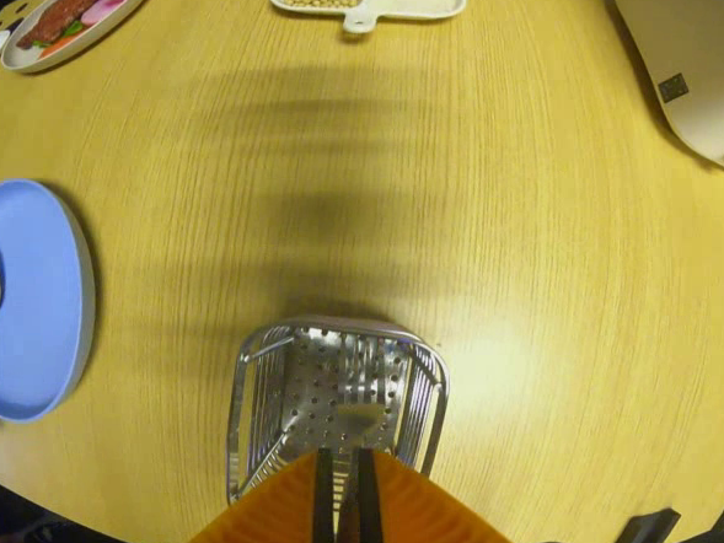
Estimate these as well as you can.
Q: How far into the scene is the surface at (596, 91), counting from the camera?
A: Approximately 9.9 in.
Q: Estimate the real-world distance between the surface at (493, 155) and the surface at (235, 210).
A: The distance is about 6.8 in.
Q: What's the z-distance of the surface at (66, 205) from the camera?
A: It's about 9.1 in away.
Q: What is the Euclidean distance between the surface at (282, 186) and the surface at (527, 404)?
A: It comes to 8.8 in.
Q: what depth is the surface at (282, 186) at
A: It's about 9.8 in away.
